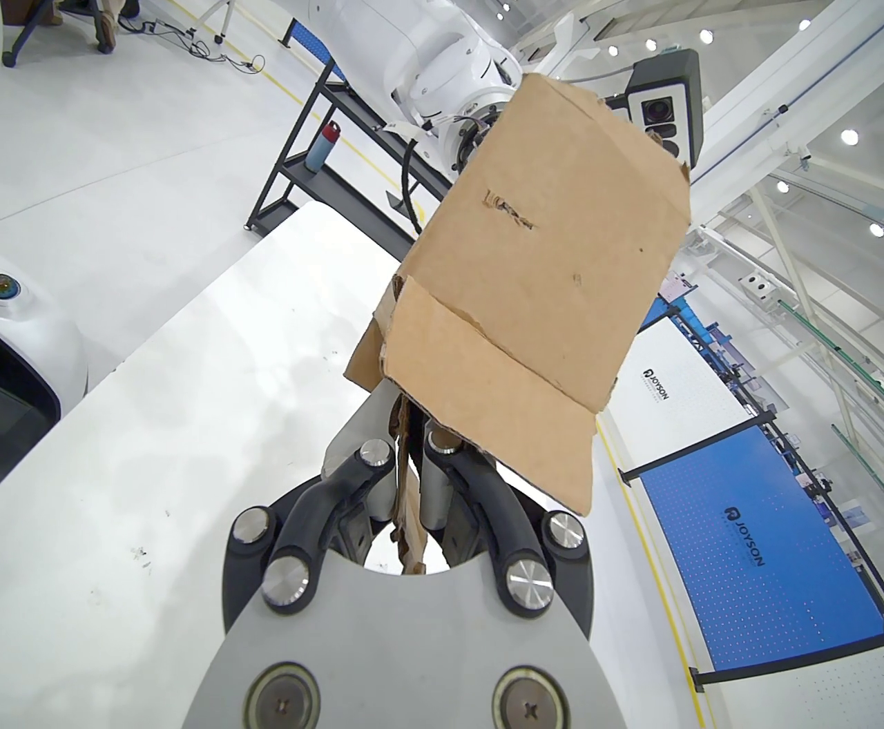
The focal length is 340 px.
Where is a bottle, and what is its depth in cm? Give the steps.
Position in the image: (324, 146)
Endpoints: (308, 170), (336, 123)
Apparent span = √((336 - 308)² + (170 - 123)²) = 55 px
True span ≈ 21.9 cm
Depth = focal length · true span / apparent span = 340 · 21.9 / 55 = 135.4 cm
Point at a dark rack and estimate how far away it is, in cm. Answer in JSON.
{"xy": [310, 186], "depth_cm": 121.0}
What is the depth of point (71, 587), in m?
0.18
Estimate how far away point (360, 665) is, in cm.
5.3
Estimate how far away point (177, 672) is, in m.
0.19
